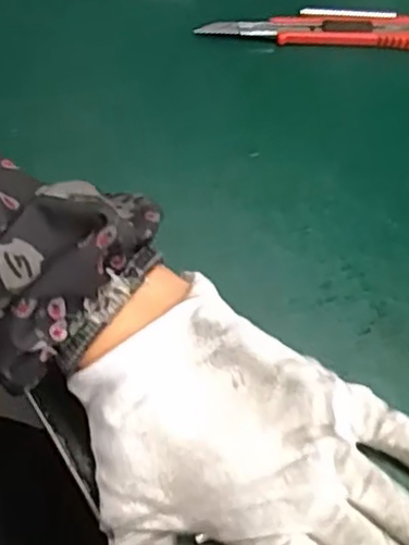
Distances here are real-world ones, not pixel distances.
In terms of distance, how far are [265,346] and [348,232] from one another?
0.101 meters

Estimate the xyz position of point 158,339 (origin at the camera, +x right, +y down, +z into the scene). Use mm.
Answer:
(-16, 24, 253)

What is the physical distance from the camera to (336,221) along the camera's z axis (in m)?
0.359

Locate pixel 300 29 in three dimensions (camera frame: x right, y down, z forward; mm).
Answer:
(58, -146, 418)

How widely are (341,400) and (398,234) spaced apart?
10.9cm

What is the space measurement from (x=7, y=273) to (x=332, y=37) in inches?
10.50

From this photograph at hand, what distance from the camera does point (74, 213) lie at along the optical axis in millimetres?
243

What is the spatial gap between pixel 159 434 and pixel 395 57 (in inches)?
11.15

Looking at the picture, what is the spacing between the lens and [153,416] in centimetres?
25.0

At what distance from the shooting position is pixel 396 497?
0.884 ft

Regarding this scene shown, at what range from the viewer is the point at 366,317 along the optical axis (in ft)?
1.079

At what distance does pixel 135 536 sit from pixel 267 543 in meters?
0.045

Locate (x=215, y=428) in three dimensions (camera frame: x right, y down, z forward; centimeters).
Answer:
(0.4, 5.4, 25.3)

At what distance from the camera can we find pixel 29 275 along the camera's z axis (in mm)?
246

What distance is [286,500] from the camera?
0.255 meters

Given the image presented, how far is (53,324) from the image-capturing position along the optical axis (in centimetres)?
24.9

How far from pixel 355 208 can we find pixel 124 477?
18.6cm

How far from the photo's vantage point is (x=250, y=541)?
252 mm
